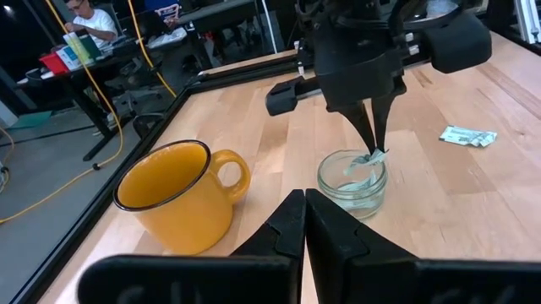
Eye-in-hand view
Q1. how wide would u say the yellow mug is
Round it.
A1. 13 centimeters

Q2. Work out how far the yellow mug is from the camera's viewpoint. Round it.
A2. 30 centimeters

